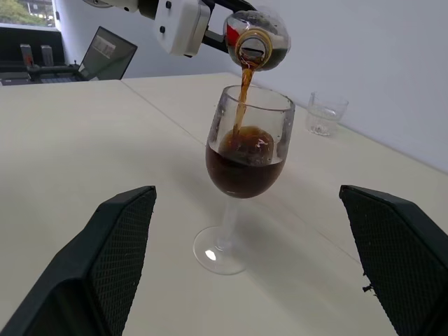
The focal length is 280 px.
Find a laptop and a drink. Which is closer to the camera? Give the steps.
Laptop: pixel (108, 57), depth ≈ 93.1 cm
Drink: pixel (243, 167), depth ≈ 22.4 cm
Depths: 22.4 < 93.1
Answer: drink
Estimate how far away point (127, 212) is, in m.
0.076
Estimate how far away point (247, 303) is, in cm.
26.1
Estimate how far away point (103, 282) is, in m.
0.062
